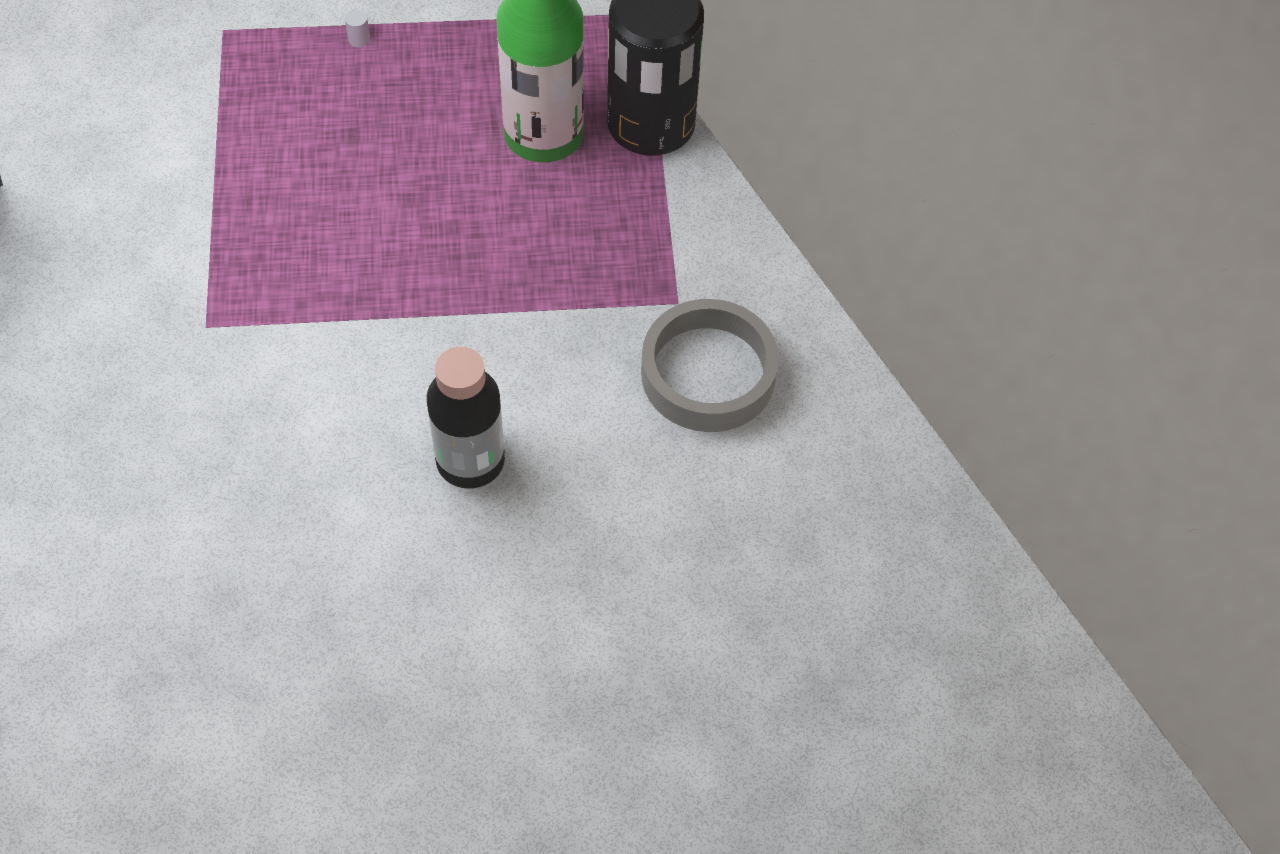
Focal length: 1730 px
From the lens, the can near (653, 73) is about 120.1 centimetres away.
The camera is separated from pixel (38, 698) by 105.3 centimetres.
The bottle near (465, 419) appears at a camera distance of 106.5 centimetres.
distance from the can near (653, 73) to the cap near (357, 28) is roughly 25.6 centimetres
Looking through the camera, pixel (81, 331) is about 119.0 centimetres away.
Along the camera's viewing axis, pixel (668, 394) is 114.9 centimetres out.
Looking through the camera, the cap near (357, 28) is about 131.2 centimetres away.
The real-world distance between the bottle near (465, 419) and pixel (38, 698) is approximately 31.0 centimetres.
